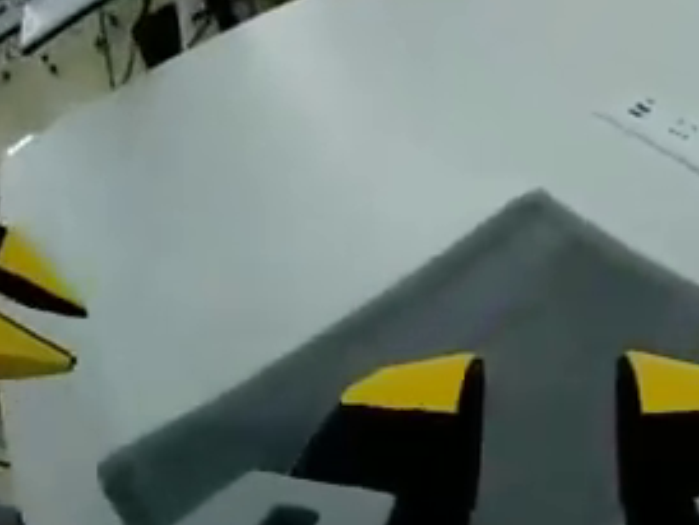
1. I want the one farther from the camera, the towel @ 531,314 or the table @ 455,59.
table
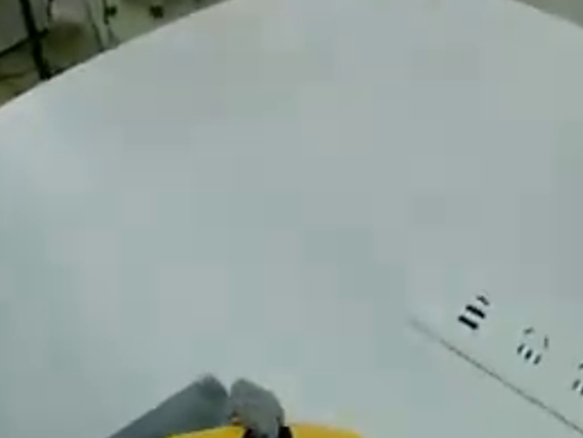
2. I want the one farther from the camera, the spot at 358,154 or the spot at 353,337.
spot at 358,154
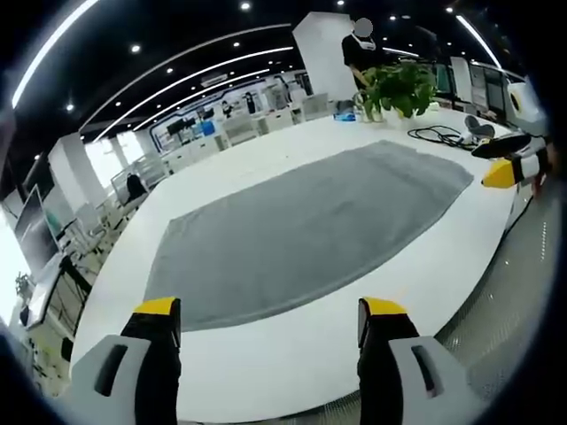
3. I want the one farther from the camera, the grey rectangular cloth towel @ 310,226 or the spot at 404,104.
spot at 404,104
